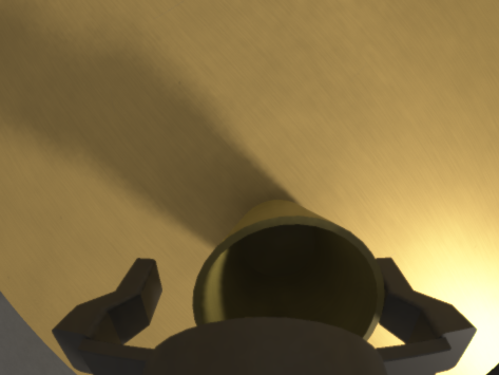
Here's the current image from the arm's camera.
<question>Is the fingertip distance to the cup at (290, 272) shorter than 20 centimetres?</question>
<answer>yes</answer>
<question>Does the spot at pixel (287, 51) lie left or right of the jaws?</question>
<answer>right</answer>
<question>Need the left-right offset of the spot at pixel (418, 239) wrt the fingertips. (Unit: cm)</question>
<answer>right by 10.7 centimetres</answer>
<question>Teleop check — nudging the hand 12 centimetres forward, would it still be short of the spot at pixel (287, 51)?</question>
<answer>no</answer>
